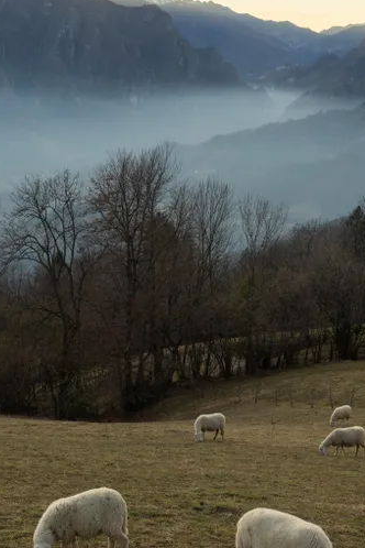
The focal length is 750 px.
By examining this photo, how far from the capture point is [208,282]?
63129 mm

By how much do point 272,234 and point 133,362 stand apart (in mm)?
22370

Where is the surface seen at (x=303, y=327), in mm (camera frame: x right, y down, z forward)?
(9163, 4023, 57406)

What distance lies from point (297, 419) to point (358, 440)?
36.1 feet

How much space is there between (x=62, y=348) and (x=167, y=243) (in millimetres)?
11688

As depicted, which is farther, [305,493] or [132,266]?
[132,266]

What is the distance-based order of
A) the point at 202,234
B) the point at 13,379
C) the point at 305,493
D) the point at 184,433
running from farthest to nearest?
the point at 202,234 > the point at 13,379 > the point at 184,433 > the point at 305,493

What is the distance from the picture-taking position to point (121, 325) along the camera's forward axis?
49858 mm

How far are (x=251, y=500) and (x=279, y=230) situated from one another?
6003 cm

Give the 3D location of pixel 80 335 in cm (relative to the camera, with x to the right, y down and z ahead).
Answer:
(-664, 397, 4864)

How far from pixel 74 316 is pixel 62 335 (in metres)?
2.91

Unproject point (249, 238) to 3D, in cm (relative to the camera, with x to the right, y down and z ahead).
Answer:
(601, -325, 6835)

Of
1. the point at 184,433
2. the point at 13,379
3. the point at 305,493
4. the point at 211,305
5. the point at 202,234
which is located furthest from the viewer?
the point at 202,234

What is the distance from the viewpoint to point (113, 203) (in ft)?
166

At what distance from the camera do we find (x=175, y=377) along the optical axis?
57039 mm

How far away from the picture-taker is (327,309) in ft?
190

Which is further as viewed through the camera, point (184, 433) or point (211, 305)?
point (211, 305)

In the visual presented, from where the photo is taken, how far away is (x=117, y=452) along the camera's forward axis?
23.5m

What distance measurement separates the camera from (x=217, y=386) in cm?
5300

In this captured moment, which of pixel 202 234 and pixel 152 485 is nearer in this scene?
pixel 152 485

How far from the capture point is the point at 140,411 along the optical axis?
50414 millimetres

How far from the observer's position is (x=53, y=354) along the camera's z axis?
46.3 meters

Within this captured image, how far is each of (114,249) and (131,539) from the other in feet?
124
